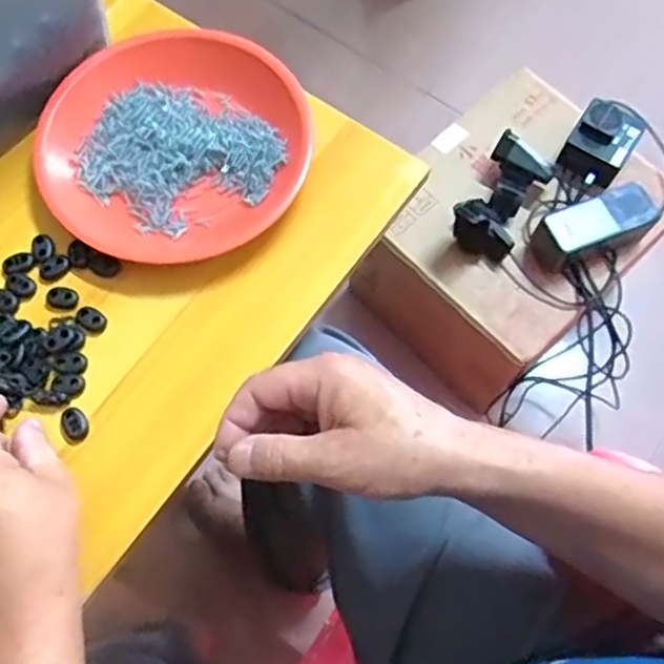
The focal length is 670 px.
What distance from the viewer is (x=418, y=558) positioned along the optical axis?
47.4 centimetres

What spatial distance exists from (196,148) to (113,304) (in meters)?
0.13

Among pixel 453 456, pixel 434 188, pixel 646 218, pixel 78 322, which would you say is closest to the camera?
pixel 453 456

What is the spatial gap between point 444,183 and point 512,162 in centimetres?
8.1

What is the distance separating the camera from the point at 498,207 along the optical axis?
795 millimetres

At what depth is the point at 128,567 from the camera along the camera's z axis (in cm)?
79.6

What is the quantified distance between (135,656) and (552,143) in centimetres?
77.9

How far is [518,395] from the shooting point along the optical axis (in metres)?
0.94

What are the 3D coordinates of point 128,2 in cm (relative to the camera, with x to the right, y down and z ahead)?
(-17.1, -27.6, 55.9)

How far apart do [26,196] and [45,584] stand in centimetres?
28.2

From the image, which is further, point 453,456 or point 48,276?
point 48,276

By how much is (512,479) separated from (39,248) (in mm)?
354

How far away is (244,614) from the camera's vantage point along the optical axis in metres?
0.84

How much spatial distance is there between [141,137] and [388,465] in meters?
0.32

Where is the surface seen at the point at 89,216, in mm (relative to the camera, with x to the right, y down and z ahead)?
(-170, -81, 468)

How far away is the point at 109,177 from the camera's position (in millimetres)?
490

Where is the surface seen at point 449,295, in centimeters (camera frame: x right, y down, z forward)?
(13.5, -4.2, 76.5)

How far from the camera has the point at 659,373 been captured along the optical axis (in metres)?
1.14

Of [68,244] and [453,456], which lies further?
[68,244]

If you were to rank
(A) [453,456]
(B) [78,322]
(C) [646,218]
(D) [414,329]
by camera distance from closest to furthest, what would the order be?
(A) [453,456]
(B) [78,322]
(C) [646,218]
(D) [414,329]

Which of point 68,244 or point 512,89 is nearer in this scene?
point 68,244

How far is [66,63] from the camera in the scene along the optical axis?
492 mm

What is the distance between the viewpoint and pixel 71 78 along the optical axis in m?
0.50
